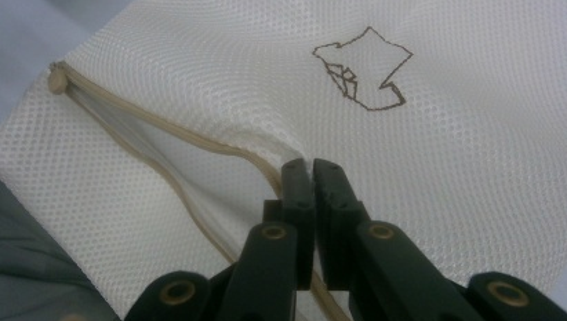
1. Tell me how far into the scene the surface at (479, 154) sits, measured from the camera. (Unit: cm) Format: JSON
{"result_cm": 17.9}
2. Give me the depth of the surface at (275, 117). (Unit: cm) Format: JSON
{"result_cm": 13.7}
3. What margin of depth does the surface at (120, 193) have over the surface at (362, 232) in cm? Format: JSON
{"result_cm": 11.6}
4. What's the distance to the surface at (261, 250) from the camera position in cm? Format: JSON
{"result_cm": 6.4}
5. Now find how far the surface at (261, 250) is from the surface at (275, 117). (Unit: cm) Format: JSON
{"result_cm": 8.2}
6. Estimate how far from the lens the surface at (40, 40) is. (Unit: cm) Format: JSON
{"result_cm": 22.6}
7. At what distance from the camera does the surface at (520, 40) appear in cm? Format: JSON
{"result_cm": 20.5}
8. How far do you reckon the surface at (479, 154) is from the surface at (40, 40) in cm? Format: JSON
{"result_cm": 31.9}
